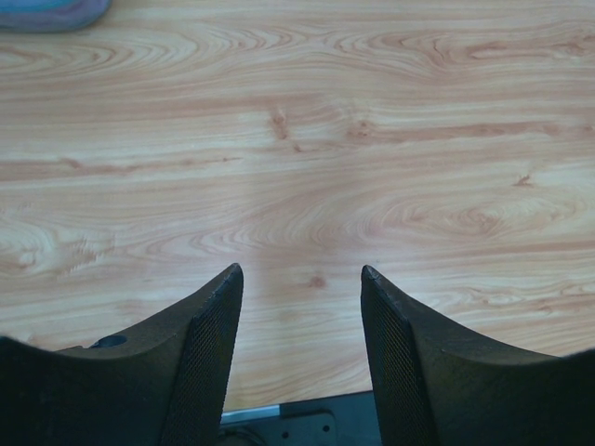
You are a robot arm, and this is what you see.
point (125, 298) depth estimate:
0.352 m
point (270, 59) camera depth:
0.390 m
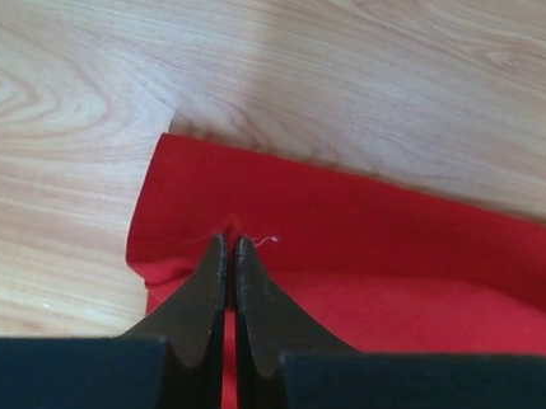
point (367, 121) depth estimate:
0.210 m
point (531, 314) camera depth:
0.243 m
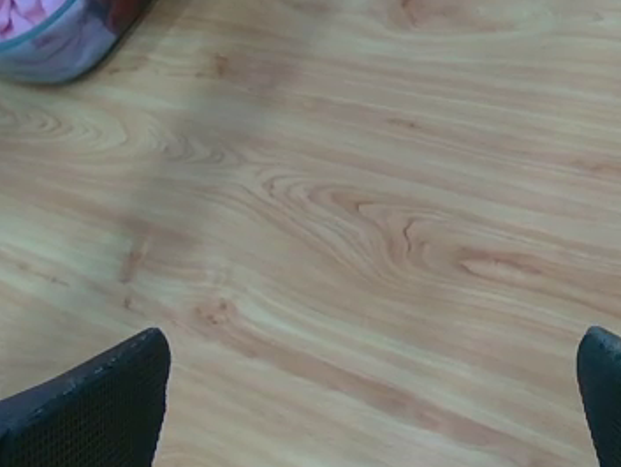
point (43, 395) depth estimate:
0.110 m
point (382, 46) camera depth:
0.507 m
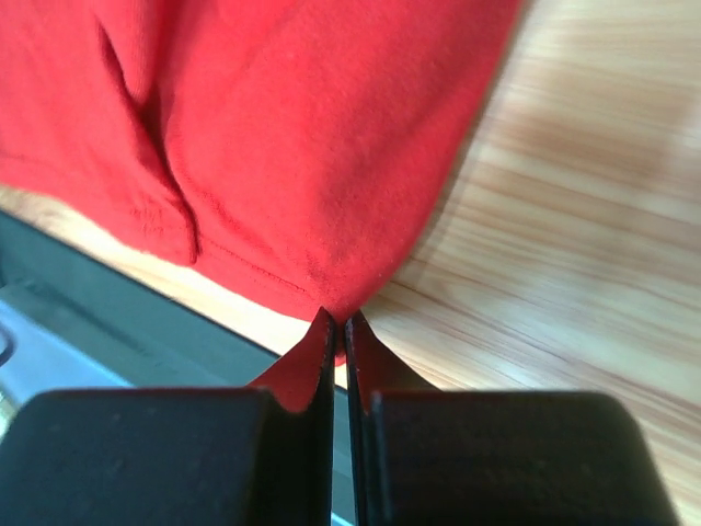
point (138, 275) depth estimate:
0.218 m
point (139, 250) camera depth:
0.190 m
